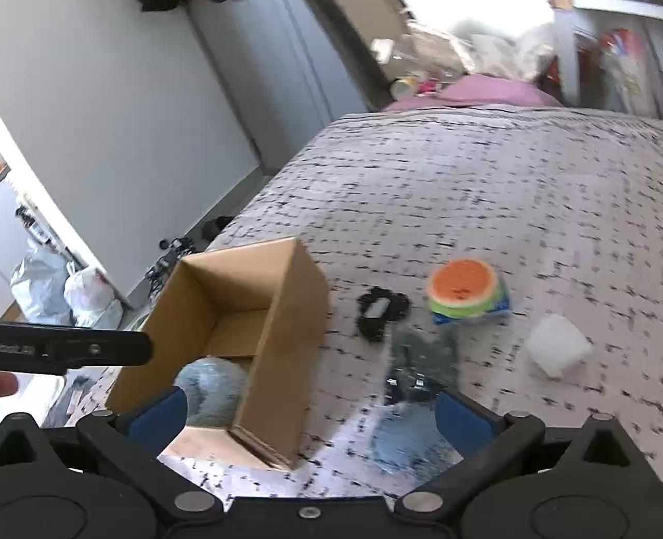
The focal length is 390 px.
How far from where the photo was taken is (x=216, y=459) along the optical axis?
317 mm

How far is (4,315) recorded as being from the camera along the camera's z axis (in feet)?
5.877

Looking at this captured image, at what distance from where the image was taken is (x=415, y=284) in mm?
396

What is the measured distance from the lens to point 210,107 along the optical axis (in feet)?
5.205

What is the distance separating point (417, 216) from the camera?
49.0cm

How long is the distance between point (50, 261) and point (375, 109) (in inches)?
53.16

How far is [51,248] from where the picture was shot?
1334 mm

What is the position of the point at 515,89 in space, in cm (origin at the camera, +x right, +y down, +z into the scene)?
(38.3, -37.7, 68.0)

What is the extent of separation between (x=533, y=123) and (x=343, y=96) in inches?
38.10

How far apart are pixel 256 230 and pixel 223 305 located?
171 mm

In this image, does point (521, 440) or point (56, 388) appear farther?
point (56, 388)

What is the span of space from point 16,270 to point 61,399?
22.13 inches

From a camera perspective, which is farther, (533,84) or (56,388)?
(56,388)

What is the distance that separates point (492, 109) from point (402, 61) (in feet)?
1.138

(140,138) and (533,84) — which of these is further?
(140,138)

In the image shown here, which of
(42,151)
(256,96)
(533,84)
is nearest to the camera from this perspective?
(533,84)

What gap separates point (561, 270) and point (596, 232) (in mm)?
75

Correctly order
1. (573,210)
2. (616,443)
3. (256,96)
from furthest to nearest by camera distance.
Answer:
(256,96)
(573,210)
(616,443)

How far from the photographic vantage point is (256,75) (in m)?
1.496

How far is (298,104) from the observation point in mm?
1508

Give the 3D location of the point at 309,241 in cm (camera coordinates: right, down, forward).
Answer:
(-2.9, -3.8, 52.8)

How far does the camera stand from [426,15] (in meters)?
1.000

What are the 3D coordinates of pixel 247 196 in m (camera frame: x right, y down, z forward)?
(-0.393, -0.350, 1.795)
